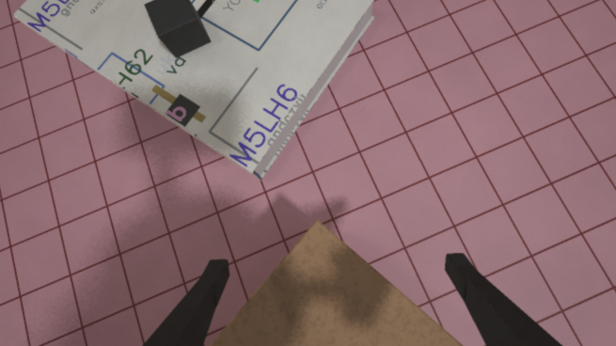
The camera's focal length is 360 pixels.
left or right from the fingertips to the cube near x=177, y=23 = left
the box near x=328, y=331 or the point at x=444, y=171 nearest fingertips = the box near x=328, y=331
finger alignment to the book = left by 0.056 m and up by 0.099 m
vertical error from the tool axis to the cube near x=177, y=23, wrist view = up by 0.093 m
